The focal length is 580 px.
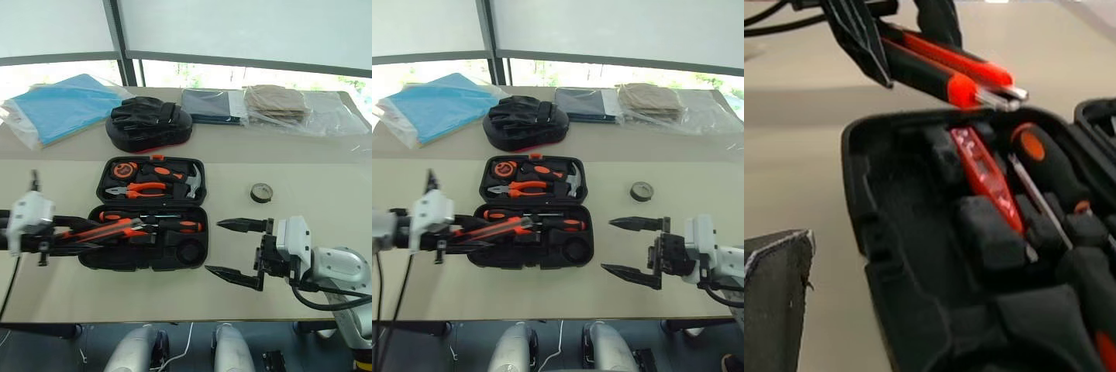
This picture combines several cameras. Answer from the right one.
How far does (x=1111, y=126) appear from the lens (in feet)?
1.221

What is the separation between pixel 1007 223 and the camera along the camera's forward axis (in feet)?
0.877

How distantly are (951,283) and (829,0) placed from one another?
0.164 meters

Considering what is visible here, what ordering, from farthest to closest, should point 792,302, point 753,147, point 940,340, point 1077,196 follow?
point 753,147, point 1077,196, point 940,340, point 792,302

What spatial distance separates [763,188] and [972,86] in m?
0.131

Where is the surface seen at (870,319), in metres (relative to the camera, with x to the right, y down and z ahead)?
(-0.025, 0.058, 0.248)

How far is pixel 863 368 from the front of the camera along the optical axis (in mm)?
224

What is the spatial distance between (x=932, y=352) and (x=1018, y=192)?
12.4 centimetres

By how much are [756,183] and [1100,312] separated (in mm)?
206

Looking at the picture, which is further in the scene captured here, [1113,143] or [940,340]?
[1113,143]

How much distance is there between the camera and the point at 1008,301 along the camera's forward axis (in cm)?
22.5

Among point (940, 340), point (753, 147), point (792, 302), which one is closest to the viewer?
point (792, 302)

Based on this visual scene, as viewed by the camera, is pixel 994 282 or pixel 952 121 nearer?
pixel 994 282

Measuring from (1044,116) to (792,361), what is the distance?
288mm

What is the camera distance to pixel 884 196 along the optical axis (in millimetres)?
304

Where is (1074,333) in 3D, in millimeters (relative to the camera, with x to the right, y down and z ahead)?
(55, 55, 210)

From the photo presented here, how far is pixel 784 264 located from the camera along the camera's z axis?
8.6cm

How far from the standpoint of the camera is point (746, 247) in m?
0.081

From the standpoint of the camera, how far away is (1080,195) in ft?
0.953

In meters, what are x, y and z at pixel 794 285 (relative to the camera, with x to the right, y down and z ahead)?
(-0.022, 0.016, 0.091)

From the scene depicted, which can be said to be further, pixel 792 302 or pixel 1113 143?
pixel 1113 143

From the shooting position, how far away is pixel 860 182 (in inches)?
11.24

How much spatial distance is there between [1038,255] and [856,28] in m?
0.153
